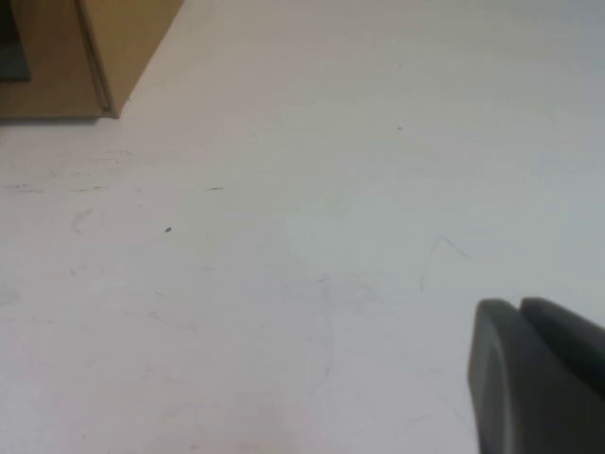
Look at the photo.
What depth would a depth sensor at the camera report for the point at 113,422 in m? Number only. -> 0.246
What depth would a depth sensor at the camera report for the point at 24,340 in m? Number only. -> 0.283
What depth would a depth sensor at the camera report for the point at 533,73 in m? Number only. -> 0.482
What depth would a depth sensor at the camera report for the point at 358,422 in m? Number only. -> 0.241
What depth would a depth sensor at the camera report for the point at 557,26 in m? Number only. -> 0.555
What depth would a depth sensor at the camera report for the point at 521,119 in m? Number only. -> 0.425
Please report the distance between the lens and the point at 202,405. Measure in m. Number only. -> 0.251
